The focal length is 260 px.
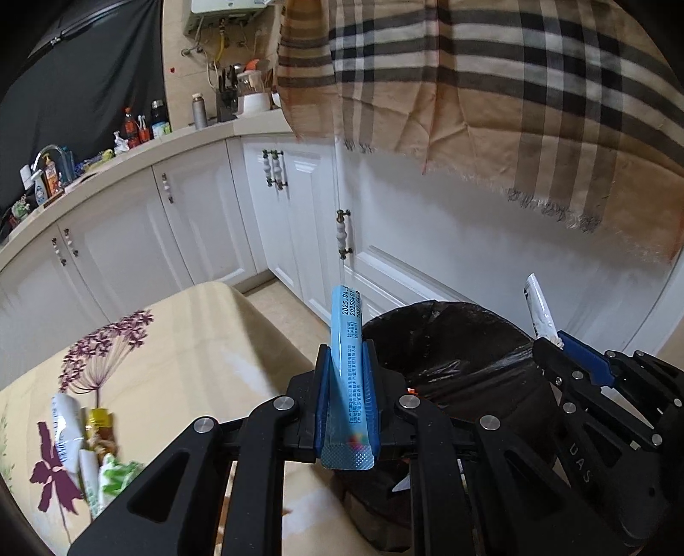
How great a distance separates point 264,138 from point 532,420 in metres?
0.879

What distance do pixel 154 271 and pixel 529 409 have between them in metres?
1.159

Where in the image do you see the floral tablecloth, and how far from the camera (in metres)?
(192, 363), 0.184 metres

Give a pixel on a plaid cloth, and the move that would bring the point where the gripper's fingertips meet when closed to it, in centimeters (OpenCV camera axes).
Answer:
(491, 107), offset (14.1, -20.9, 5.0)

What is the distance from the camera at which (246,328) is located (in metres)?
0.218

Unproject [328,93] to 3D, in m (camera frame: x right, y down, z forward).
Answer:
(-0.028, -0.316, 0.342)

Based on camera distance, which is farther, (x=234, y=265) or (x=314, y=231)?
(x=234, y=265)

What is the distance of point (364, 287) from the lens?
615 millimetres

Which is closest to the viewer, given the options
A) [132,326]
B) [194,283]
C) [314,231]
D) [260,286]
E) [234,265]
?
[132,326]

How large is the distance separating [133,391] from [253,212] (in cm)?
96.5

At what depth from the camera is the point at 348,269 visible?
63.5cm

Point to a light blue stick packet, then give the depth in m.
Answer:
[348,342], 0.115 m

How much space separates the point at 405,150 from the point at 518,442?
0.307 meters

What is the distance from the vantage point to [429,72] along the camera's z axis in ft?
0.648

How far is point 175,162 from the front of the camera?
0.699 m

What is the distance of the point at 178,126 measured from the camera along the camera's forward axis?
38.67 inches

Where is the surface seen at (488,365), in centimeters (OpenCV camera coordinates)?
(18.9, 10.5, 29.9)

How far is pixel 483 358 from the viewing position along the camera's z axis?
1.020ft

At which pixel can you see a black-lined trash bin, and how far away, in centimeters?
(452,342), 33.9 centimeters

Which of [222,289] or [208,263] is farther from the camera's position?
[208,263]

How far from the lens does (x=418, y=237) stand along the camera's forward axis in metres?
0.416
